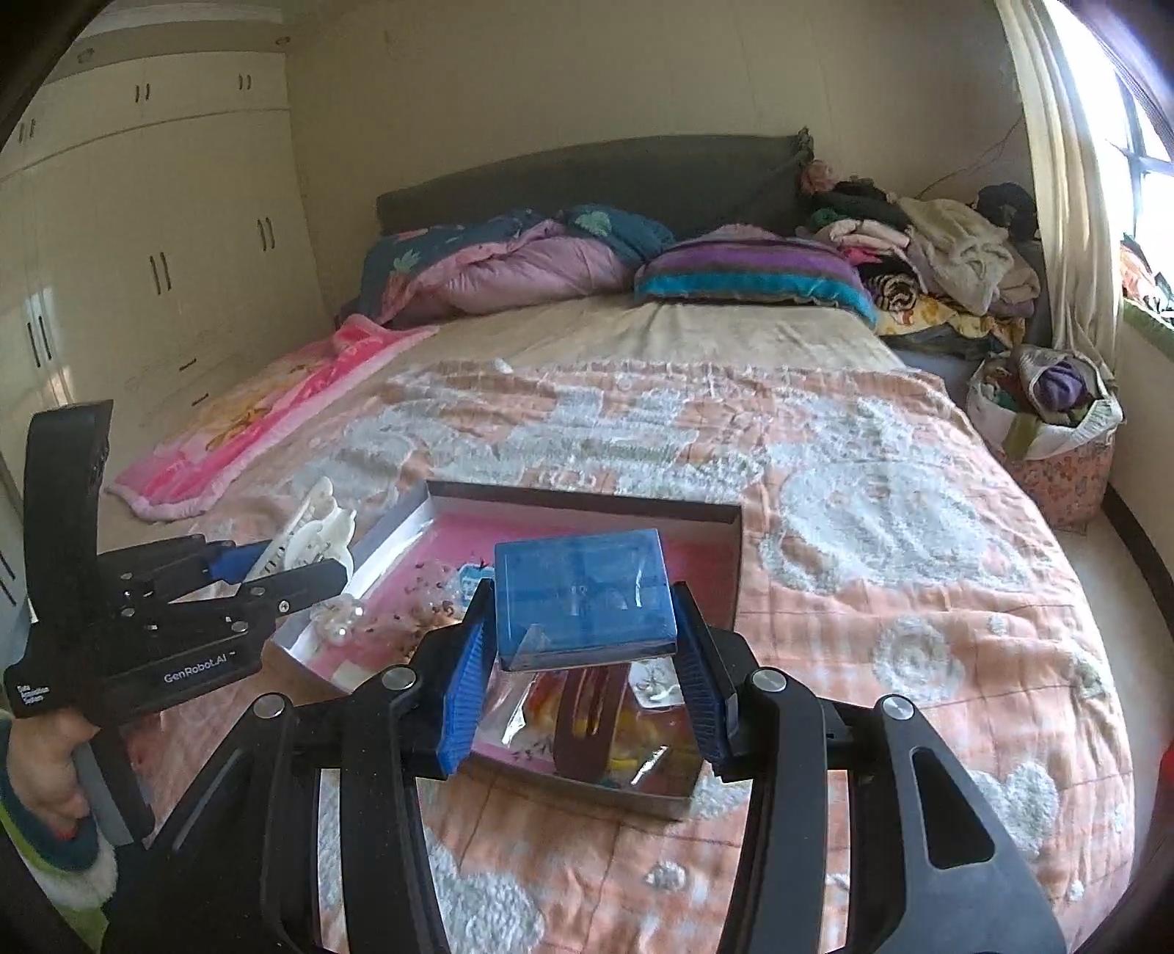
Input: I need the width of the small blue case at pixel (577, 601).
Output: 4.1cm
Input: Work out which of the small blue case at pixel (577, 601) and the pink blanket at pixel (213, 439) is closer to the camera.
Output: The small blue case
